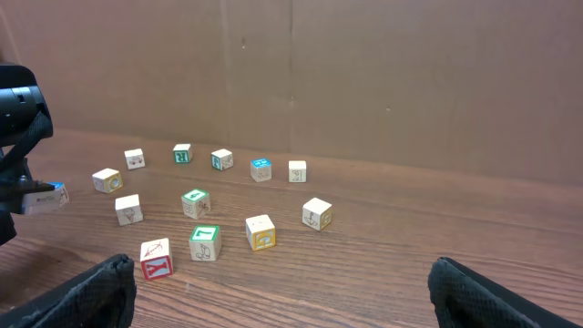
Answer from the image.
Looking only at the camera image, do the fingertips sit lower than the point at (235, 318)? No.
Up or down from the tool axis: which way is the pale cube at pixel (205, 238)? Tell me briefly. It's down.
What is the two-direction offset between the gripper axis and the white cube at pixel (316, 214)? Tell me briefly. It's 35 millimetres to the right and 158 millimetres down.
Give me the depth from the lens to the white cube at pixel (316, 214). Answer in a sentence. The estimated depth of the white cube at pixel (316, 214) from the camera is 400 millimetres.
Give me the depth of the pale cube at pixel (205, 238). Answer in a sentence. The estimated depth of the pale cube at pixel (205, 238) from the camera is 344 millimetres.
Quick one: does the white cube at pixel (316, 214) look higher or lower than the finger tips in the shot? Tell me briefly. The white cube at pixel (316, 214) is higher in the shot.
